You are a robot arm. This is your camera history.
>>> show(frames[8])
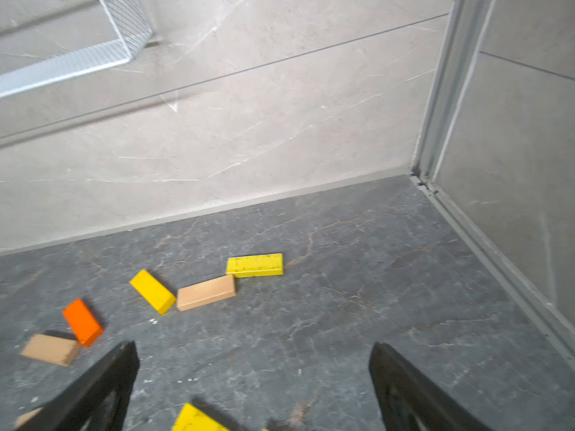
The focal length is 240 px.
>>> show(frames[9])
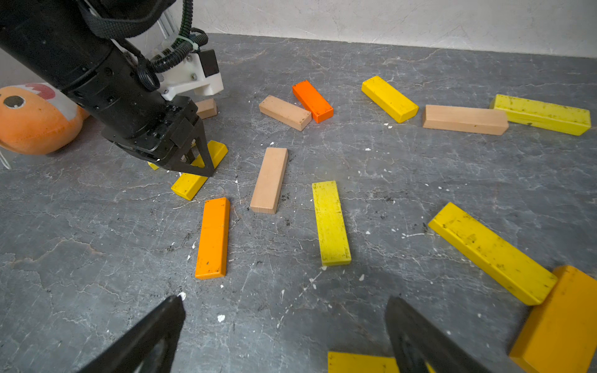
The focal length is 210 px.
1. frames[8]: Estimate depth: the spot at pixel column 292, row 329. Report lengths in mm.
The spot at pixel column 292, row 329 sits about 321 millimeters away.
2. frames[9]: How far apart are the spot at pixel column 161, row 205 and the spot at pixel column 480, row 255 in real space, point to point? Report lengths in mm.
Approximately 365 millimeters.
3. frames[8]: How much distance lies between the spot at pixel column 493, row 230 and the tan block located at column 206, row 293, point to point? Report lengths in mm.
Just about 436 millimeters.
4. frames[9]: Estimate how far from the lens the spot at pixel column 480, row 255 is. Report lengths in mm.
I'd estimate 189 millimeters.
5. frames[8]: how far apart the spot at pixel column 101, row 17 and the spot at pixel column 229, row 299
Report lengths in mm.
Close to 411 millimeters.
